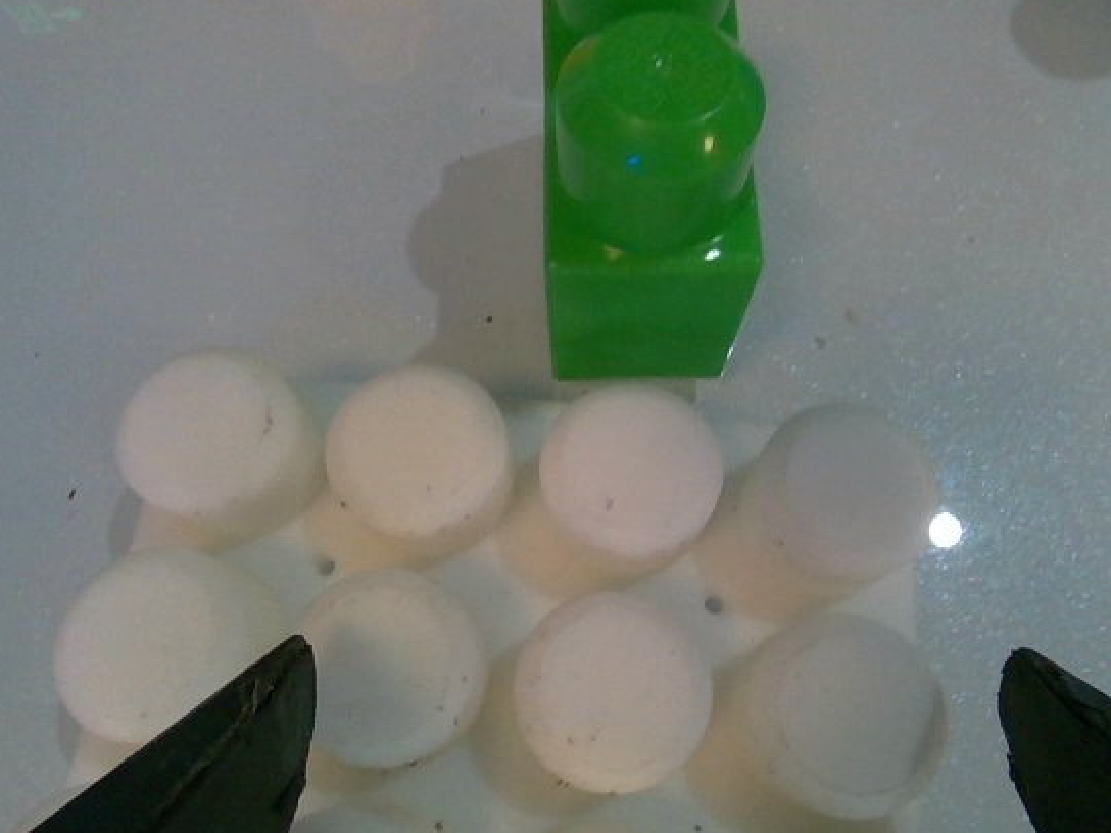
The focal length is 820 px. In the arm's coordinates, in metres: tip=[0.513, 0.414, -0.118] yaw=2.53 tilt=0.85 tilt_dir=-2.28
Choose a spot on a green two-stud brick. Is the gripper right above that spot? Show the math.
Green two-stud brick: at (650, 194)
Spot straight below the gripper: (636, 681)
Error right in the image ~ -0.003 m
Error up in the image ~ 0.062 m
Image right, in the arm's axes = (cos(yaw), sin(yaw)) = (cos(2.53), sin(2.53)) = (-0.819, 0.574)
Image up, in the arm's axes = (-sin(yaw), cos(yaw)) = (-0.574, -0.819)
Move = error right * image right + error up * image up = -0.003 * (-0.819, 0.574) + 0.062 * (-0.574, -0.819) = (-0.033, -0.052) m
Target = tip + move = (0.513, 0.414) + (-0.033, -0.052) = (0.480, 0.362) m
Distance to move = sqrt((-0.033)**2 + (-0.052)**2) = 0.062 m
Lined up (within 0.02 m)? 0.062 >= 0.02, so no
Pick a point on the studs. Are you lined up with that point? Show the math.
Studs: at (611, 687)
Spot straight below the gripper: (636, 681)
Error right in the image ~ -0.004 m
Error up in the image ~ -0.001 m
Image right, in the arm's axes = (cos(yaw), sin(yaw)) = (cos(2.53), sin(2.53)) = (-0.819, 0.574)
Image up, in the arm's axes = (-sin(yaw), cos(yaw)) = (-0.574, -0.819)
Move = error right * image right + error up * image up = -0.004 * (-0.819, 0.574) + (-0.001) * (-0.574, -0.819) = (0.004, -0.001) m
Target = tip + move = (0.513, 0.414) + (0.004, -0.001) = (0.517, 0.413) m
Distance to move = sqrt(0.004**2 + (-0.001)**2) = 0.004 m
Lined up (within 0.02 m)? 0.004 < 0.02, so yes
